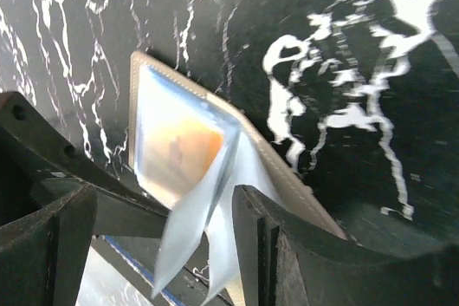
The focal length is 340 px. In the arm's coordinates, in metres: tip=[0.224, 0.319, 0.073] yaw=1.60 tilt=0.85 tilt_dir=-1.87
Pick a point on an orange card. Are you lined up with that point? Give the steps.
Orange card: pixel (190, 148)
Going straight down, the gripper lands at: (233, 146)
Error right in the image ≈ -0.025 m
Error up in the image ≈ -0.013 m
Image right, in the arm's axes = (cos(yaw), sin(yaw)) = (cos(1.60), sin(1.60)) = (-0.029, 1.000)
Image up, in the arm's axes = (-sin(yaw), cos(yaw)) = (-1.000, -0.029)
Move = error right × image right + error up × image up = -0.025 × (-0.029, 1.000) + (-0.013) × (-1.000, -0.029) = (0.014, -0.025) m
Goal = tip + move = (0.224, 0.319) + (0.014, -0.025) = (0.238, 0.294) m
Distance to move = √(0.014² + (-0.025)²) = 0.029 m
Lined up (within 0.02 m)? 0.029 ≥ 0.02, so no
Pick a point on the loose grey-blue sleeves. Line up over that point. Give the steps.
Loose grey-blue sleeves: pixel (195, 239)
Going straight down, the gripper lands at: (233, 146)
Error right in the image ≈ -0.001 m
Error up in the image ≈ -0.055 m
Image right, in the arm's axes = (cos(yaw), sin(yaw)) = (cos(1.60), sin(1.60)) = (-0.029, 1.000)
Image up, in the arm's axes = (-sin(yaw), cos(yaw)) = (-1.000, -0.029)
Move = error right × image right + error up × image up = -0.001 × (-0.029, 1.000) + (-0.055) × (-1.000, -0.029) = (0.055, 0.001) m
Goal = tip + move = (0.224, 0.319) + (0.055, 0.001) = (0.279, 0.320) m
Distance to move = √(0.055² + 0.001²) = 0.055 m
Lined up already (within 0.02 m)? 0.055 ≥ 0.02, so no
